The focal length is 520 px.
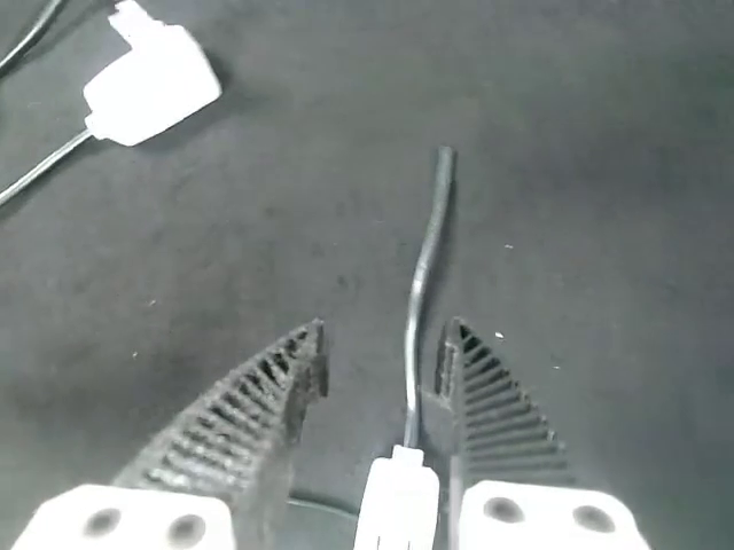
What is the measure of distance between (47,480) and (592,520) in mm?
261

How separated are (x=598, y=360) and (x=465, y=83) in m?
0.127

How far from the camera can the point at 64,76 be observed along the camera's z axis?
243 millimetres

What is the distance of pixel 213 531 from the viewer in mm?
72

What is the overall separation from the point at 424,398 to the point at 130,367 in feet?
0.446

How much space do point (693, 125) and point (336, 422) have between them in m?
0.191

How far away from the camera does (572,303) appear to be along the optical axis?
0.707ft

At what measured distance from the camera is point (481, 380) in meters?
0.106

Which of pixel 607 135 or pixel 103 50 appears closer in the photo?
pixel 607 135

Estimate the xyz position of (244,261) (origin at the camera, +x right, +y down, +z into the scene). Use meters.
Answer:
(-0.052, -0.002, 0.234)

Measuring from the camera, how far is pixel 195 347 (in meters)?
0.238

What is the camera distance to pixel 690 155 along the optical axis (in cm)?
20.8

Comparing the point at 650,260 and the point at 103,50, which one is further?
the point at 103,50

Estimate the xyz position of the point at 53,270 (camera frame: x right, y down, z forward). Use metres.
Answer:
(-0.145, 0.002, 0.247)

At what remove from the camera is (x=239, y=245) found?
23.4 cm

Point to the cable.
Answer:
(421, 262)

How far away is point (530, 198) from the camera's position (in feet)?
0.711
